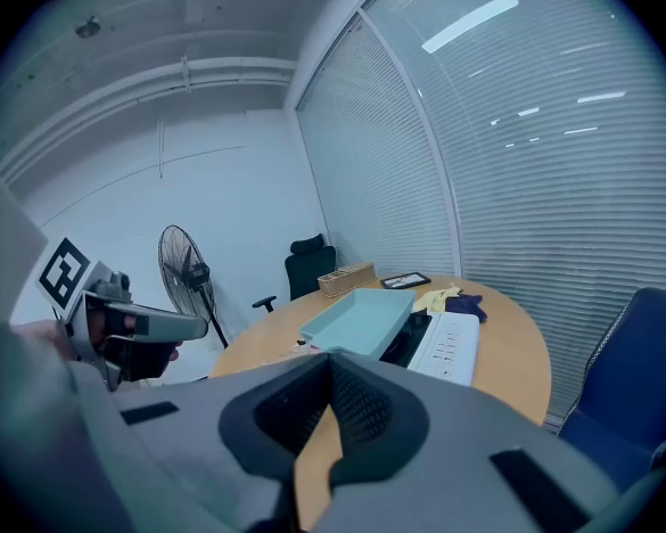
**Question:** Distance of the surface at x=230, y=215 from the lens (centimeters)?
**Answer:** 141.2 cm.

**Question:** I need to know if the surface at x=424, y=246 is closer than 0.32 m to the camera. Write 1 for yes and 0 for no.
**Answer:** 0

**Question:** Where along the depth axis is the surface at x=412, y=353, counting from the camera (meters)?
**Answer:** 0.235 m.

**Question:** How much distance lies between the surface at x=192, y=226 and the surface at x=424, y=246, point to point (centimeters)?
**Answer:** 179.1 cm.

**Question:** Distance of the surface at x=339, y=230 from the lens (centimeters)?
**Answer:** 138.5 cm.

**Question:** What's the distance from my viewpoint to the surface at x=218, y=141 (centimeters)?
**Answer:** 128.0 cm.

